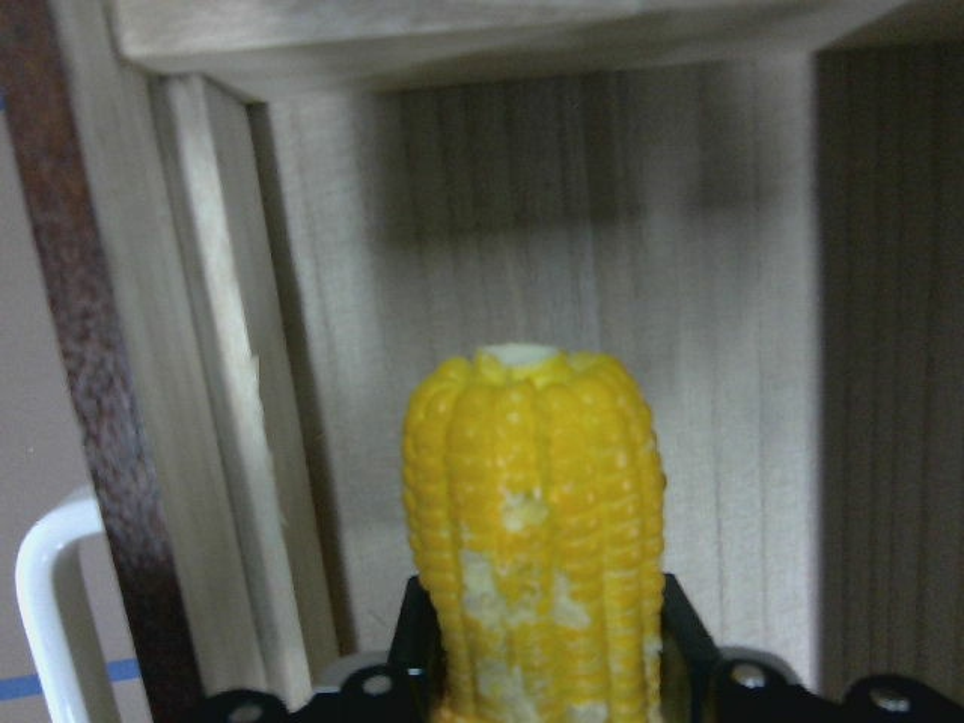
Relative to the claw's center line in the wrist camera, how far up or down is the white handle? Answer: 1.4 cm up
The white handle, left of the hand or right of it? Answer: Left
